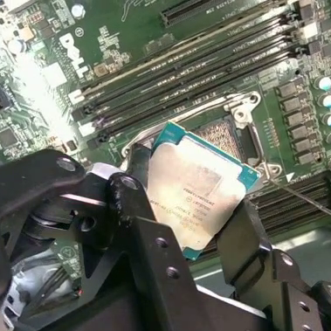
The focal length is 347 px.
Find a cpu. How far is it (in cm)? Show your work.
Location: (189, 199)
Edges: (151, 153), (228, 219)
Apparent size = sqrt((228 - 151)**2 + (219 - 153)**2) = 101 px
Actual size ~ 4.4 cm
Depth = focal length * actual size / apparent size = 347 * 4.4 / 101 = 15.1 cm
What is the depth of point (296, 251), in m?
0.283
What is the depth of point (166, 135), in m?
0.136
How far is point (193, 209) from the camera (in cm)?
14.8
